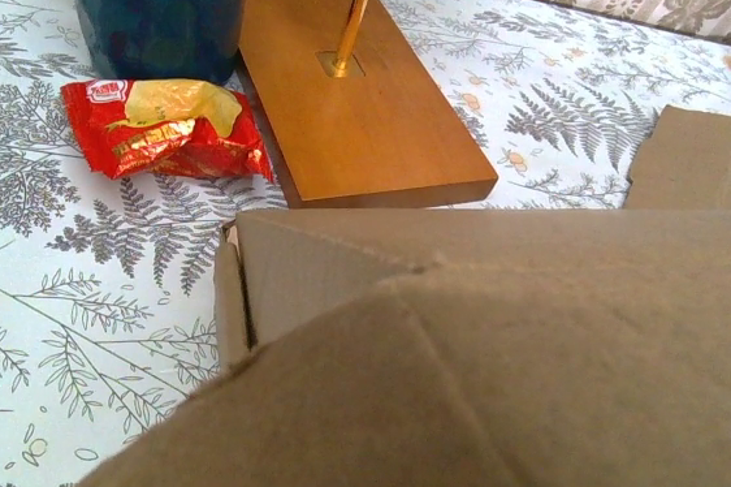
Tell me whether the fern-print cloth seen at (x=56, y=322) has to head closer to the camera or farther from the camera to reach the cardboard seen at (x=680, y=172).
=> farther
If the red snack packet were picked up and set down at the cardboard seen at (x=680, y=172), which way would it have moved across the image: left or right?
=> right
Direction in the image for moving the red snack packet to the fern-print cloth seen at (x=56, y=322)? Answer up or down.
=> down
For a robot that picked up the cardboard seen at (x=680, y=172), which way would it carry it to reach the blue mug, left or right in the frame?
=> left
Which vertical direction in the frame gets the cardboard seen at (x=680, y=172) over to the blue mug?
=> up
